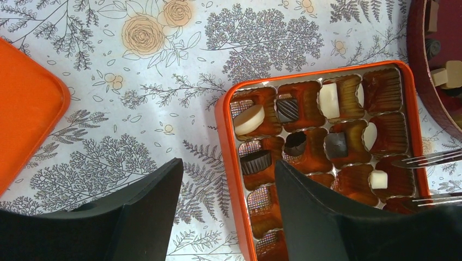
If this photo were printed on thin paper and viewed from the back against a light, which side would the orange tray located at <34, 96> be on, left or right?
right
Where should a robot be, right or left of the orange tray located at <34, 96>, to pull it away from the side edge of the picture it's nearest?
right
